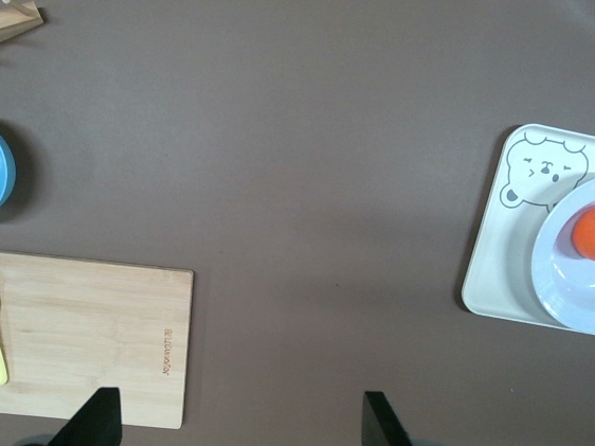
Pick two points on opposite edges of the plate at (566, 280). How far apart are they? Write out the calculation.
Real size ≈ 19.0 cm
Edge pixels: (567, 194), (567, 326)
Size in the image = 326 - 194 = 132 px
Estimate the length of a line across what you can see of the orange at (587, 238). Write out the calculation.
Real size ≈ 6.3 cm
Edge pixels: (587, 211), (587, 257)
Size in the image = 257 - 211 = 46 px
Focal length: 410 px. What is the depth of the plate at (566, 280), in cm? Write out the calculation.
Depth = focal length * real size / size in the image = 410 * 19.0 / 132 = 59.0 cm
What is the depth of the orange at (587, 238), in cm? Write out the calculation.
Depth = focal length * real size / size in the image = 410 * 6.3 / 46 = 56.2 cm
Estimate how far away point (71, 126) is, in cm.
52.6
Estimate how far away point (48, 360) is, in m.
0.57
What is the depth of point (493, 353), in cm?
60.7
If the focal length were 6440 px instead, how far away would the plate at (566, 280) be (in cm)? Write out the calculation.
Depth = focal length * real size / size in the image = 6440 * 19.0 / 132 = 927.0 cm
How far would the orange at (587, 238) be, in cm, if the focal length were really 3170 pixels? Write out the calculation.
Depth = focal length * real size / size in the image = 3170 * 6.3 / 46 = 434.2 cm
